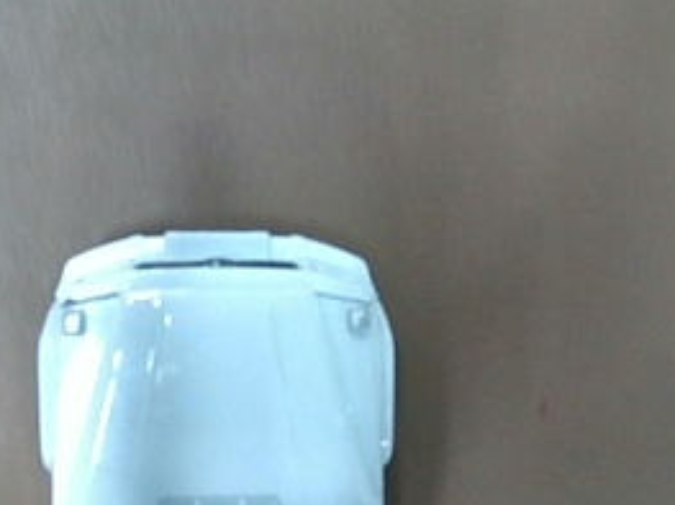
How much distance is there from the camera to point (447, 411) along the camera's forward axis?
16.6 cm

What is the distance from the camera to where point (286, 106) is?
0.158 meters

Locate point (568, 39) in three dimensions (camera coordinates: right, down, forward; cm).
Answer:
(3.6, -3.4, 16.2)

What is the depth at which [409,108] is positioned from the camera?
160mm

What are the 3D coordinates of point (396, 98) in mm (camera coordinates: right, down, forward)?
(9, -24, 160)

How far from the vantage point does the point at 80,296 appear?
5.23 inches

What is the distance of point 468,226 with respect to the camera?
0.535 ft

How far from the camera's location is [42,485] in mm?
160

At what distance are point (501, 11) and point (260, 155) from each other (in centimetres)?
4.4

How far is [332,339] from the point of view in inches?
5.24

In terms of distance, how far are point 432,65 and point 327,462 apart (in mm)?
67

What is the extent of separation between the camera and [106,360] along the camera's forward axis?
12.9 cm

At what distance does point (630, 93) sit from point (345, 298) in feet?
0.204

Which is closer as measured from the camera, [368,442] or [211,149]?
[368,442]

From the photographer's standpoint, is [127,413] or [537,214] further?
[537,214]

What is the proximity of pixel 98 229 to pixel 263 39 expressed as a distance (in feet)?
0.129

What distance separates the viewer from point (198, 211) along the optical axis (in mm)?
158

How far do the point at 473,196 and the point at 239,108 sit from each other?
40 mm

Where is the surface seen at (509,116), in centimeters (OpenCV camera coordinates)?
(2.7, -2.2, 16.2)

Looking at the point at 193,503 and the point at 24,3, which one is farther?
the point at 24,3
